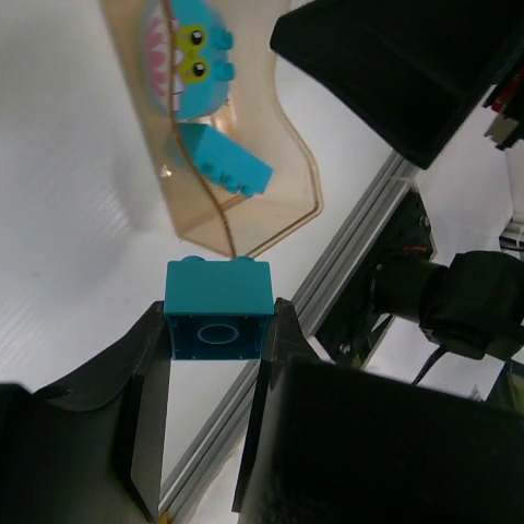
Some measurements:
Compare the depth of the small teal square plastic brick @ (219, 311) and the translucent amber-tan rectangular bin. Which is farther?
translucent amber-tan rectangular bin
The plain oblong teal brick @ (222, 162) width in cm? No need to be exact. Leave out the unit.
3
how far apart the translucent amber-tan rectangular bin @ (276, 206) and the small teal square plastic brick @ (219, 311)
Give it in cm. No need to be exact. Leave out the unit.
18
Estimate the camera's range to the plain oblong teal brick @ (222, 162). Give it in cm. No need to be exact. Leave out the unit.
26
